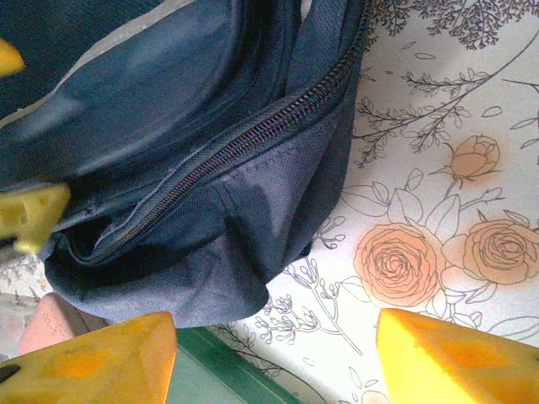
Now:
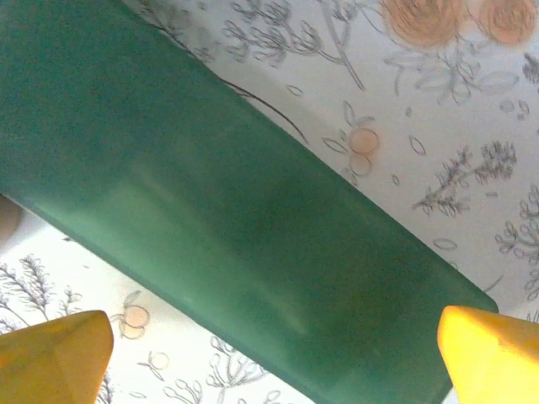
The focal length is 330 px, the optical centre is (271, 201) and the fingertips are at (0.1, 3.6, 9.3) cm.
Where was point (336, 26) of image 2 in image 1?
[326, 304]
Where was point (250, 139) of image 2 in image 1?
out of view
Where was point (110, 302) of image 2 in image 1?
out of view
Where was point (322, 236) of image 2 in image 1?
out of view
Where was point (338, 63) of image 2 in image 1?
[335, 335]
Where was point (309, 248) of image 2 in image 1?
out of view
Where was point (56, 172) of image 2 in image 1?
out of view
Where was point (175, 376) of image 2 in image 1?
out of view
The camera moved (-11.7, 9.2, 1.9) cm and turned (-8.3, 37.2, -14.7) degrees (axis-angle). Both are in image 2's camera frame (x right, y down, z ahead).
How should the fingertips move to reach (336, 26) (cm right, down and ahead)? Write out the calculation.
Match in image 1: (326, 304)
Lens distortion: small
Without the rotation = (326, 304) rotated by (8.3, -37.2, 14.7) degrees = (75, 244)
Disparity in x = 75 - 336 = -261 px
Pixels from centre = 75 - 271 = -196 px
Depth = (focal length × move right - pixels from centre × move ahead) / disparity = (330 × (-11.7) - (-196) × 1.9) / (-261) = (-3861 - (-372.4)) / (-261) = -3488.6 / (-261) = 13.4 cm
Right of the camera = (x - centre x) × depth / focal length = (336 - 271) × 13.4 / 330 = 2.6 cm
Down from the camera = (y - centre y) × depth / focal length = (26 - 201) × 13.4 / 330 = -7.1 cm
From the fingertips = (right, down, depth) - fingertips = (2.6, -7.1, 13.4) - (0.1, 3.6, 9.3) = (2.5, -10.7, 4.1) cm
Would closing now pinch that exact spot? no
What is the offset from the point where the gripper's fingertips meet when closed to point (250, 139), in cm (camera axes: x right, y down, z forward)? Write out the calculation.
Match in image 1: out of view, so can't triangulate
Depth by eye ≈ 10.9 cm
Right of the camera = (x - centre x) × depth / focal length = (250 - 271) × 10.9 / 330 = -0.7 cm
Down from the camera = (y - centre y) × depth / focal length = (139 - 201) × 10.9 / 330 = -2.0 cm
From the fingertips = (right, down, depth) - fingertips = (-0.7, -2.0, 10.9) - (0.1, 3.6, 9.3) = (-0.8, -5.6, 1.6) cm
Would closing now pinch that exact spot? no
